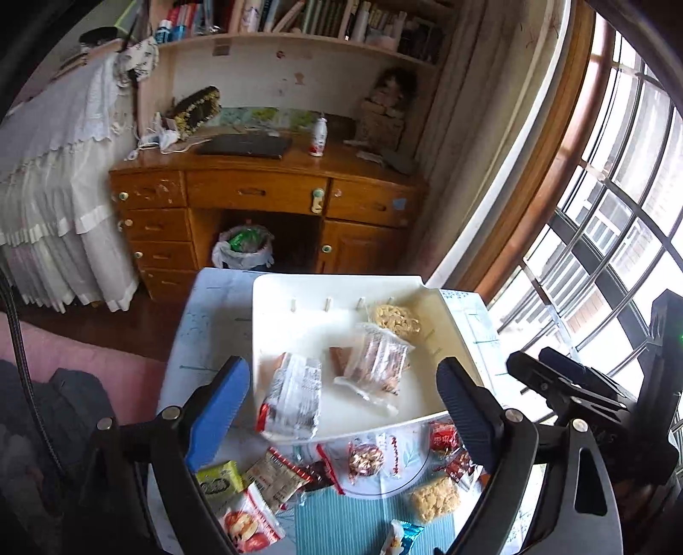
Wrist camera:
Q: What's the distance between pixel (211, 349) and pixel (248, 268), in cm?
A: 86.5 centimetres
Q: distance from pixel (418, 495) to pixel (294, 235), in cm?
A: 126.0 centimetres
Q: How far from the camera would you say pixel (418, 495) is, in cm?
A: 26.2 centimetres
